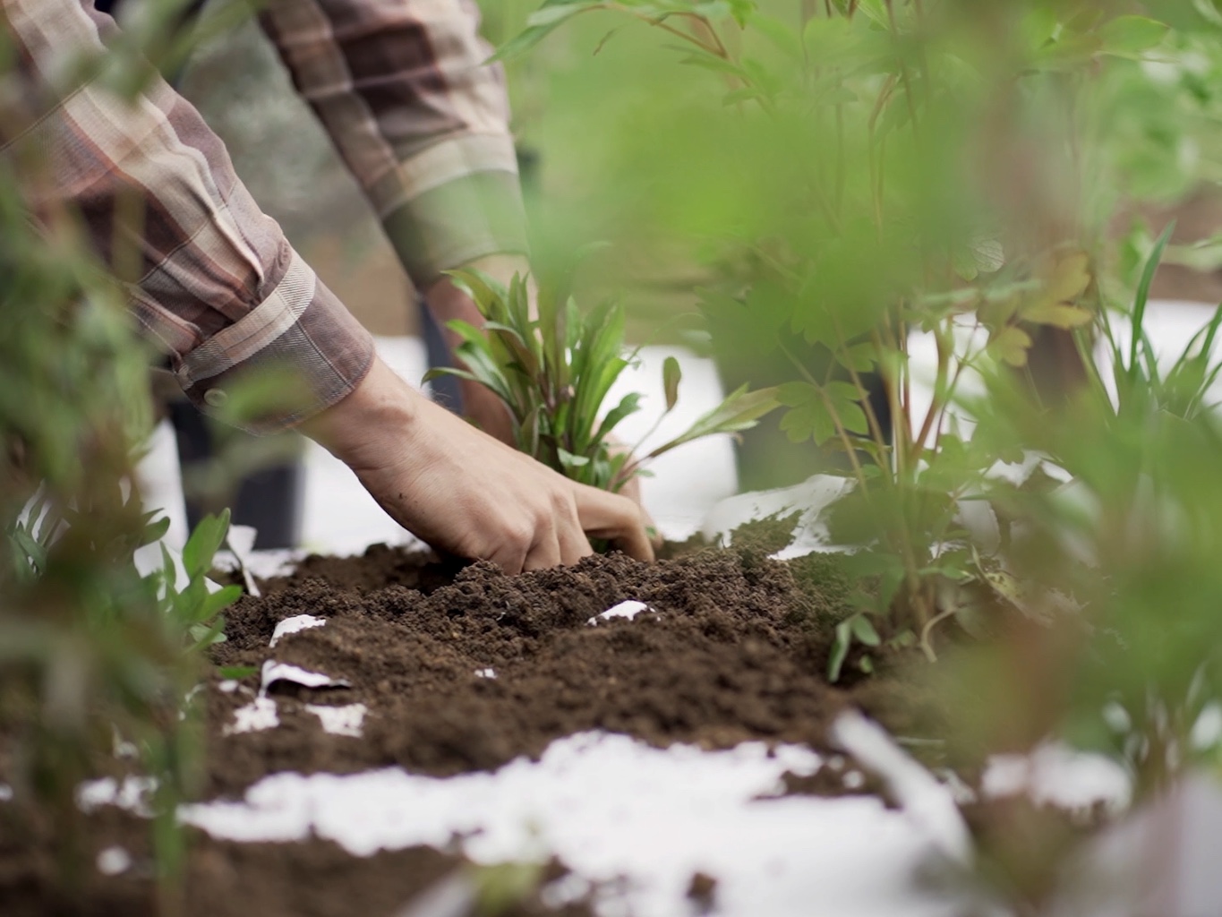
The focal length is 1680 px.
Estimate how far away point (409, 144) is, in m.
1.280
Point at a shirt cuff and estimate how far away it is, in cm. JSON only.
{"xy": [280, 357], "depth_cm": 92.5}
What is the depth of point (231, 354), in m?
0.918
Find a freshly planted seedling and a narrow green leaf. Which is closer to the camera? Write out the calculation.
Freshly planted seedling: at (572, 381), depth ≈ 111.6 cm
Narrow green leaf: at (1147, 295), depth ≈ 84.1 cm
Depths: 84.1 < 111.6
Answer: narrow green leaf
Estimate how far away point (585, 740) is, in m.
0.755
